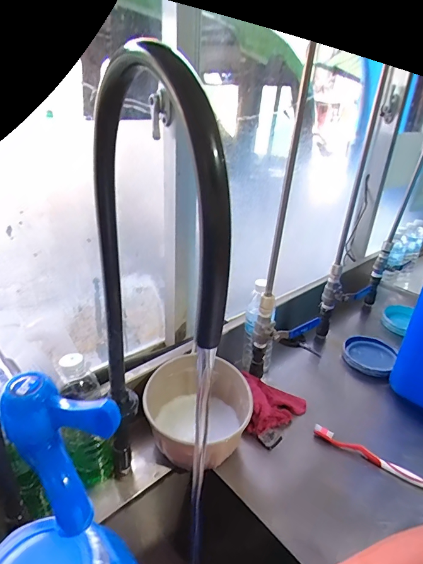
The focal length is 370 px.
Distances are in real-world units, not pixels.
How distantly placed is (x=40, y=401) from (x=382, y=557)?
33.2 centimetres

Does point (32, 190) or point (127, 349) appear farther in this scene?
point (127, 349)

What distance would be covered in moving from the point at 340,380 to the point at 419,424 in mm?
161

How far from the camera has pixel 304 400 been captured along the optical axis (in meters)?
0.72

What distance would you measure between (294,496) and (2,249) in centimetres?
57.1

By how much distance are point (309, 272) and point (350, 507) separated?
738 mm

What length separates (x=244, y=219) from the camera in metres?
0.87

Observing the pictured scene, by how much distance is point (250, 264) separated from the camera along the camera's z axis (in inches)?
35.37

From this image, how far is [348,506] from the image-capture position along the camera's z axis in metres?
0.55

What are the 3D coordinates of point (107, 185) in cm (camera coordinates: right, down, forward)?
(-10.2, -9.5, 35.7)

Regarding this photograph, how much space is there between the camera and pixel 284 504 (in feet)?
1.79

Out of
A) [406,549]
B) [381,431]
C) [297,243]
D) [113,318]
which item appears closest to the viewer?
[406,549]

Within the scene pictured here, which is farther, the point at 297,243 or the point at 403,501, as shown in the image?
the point at 297,243

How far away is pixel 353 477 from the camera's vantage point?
58.6 centimetres

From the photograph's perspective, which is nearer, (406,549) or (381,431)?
(406,549)

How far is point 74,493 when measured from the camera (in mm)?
197

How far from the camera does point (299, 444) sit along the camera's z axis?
2.088ft

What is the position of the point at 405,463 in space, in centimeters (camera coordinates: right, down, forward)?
(32.2, 30.1, 60.7)

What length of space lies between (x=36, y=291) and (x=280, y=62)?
1733mm

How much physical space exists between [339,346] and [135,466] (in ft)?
1.72

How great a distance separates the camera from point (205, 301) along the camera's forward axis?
0.24 metres

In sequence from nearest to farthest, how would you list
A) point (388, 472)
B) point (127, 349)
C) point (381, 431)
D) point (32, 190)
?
point (32, 190)
point (388, 472)
point (381, 431)
point (127, 349)

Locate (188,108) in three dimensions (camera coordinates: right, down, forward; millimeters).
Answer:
(-13, -102, 214)
